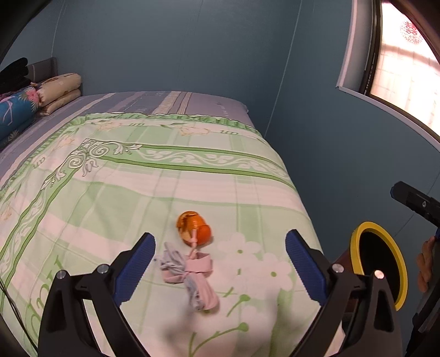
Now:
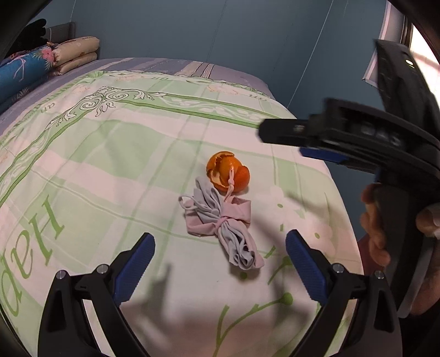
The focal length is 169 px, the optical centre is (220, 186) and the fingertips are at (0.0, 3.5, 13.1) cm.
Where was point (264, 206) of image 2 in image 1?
[224, 254]
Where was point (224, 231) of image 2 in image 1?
[186, 282]
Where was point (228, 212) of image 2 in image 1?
[189, 268]
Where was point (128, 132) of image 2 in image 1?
[111, 195]
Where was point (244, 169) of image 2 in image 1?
[204, 227]
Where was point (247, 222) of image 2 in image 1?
[207, 272]
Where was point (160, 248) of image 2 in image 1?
[146, 293]
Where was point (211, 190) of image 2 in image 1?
[176, 252]
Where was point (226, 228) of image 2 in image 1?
[188, 280]
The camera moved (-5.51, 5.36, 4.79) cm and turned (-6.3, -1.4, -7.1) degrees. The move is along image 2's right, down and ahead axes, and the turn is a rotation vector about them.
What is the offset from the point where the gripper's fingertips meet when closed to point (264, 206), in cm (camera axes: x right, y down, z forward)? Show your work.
Same point in image 1: (224, 254)
Lens distortion: small
With the camera's turn undone = (224, 254) rotated by (6.3, 1.4, 7.1) degrees = (221, 234)
Shift in x = 221 - 264 = -43 px
Pixels from centre = 221 - 220 = 1 px
Depth = (focal length * move right - pixels from centre * move ahead) / shift = (169 * (-5.51) - 1 * 4.79) / (-43) = (-931.19 - 4.79) / (-43) = -935.98 / (-43) = 21.8 cm
Right of the camera ≈ 5.9 cm
Down from the camera ≈ 2.6 cm
Offset = (right, down, depth) - fingertips = (5.9, 2.6, 21.8) - (0.0, 3.5, 13.1) = (5.9, -0.9, 8.7) cm
Between the fingers? no
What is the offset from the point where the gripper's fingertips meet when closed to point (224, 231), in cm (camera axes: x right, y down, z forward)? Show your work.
Same point in image 1: (186, 282)
Lens distortion: too large to triangulate
Depth ≈ 15.3 cm
Right of the camera = (x - centre x) * depth / focal length = (224 - 220) * 15.3 / 169 = 0.4 cm
Down from the camera = (y - centre y) * depth / focal length = (231 - 186) * 15.3 / 169 = 4.1 cm
Offset = (right, down, depth) - fingertips = (0.4, 4.1, 15.3) - (0.0, 3.5, 13.1) = (0.4, 0.6, 2.2) cm
Between the fingers? no
